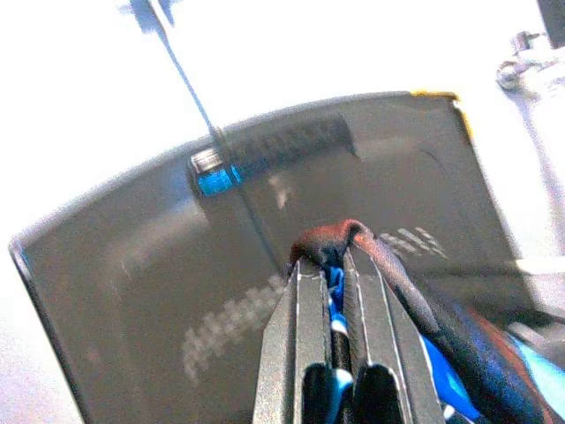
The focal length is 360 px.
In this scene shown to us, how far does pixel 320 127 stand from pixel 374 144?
0.200 feet

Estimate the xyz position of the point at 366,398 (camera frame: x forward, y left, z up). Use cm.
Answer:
(7.0, -1.6, -3.7)

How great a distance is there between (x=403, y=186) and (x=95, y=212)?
0.932 ft

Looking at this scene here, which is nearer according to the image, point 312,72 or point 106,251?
point 106,251

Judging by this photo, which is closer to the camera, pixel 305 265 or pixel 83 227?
pixel 305 265

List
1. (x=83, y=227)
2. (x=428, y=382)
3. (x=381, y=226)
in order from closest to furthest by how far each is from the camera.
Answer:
(x=428, y=382)
(x=83, y=227)
(x=381, y=226)

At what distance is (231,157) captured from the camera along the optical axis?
313mm

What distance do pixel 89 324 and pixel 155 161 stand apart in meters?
0.14

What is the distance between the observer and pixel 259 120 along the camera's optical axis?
0.33 metres

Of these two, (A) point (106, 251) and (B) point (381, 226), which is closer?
(A) point (106, 251)

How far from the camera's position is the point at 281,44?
39.6 cm

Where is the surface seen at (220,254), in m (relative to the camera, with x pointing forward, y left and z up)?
(0.299, 0.054, -0.037)

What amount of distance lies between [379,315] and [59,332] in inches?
10.57

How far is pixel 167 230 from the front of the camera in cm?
29.0

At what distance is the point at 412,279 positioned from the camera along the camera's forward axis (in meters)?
0.10

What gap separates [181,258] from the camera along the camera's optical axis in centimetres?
29.1

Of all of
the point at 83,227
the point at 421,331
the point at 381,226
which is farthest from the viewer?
the point at 381,226

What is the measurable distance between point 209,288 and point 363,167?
0.604 ft

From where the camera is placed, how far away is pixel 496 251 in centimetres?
39.2

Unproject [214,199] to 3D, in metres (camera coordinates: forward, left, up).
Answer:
(0.304, 0.060, 0.010)

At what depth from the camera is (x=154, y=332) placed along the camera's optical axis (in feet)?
0.92

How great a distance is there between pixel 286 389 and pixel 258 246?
24.6cm

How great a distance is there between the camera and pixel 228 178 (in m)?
0.31
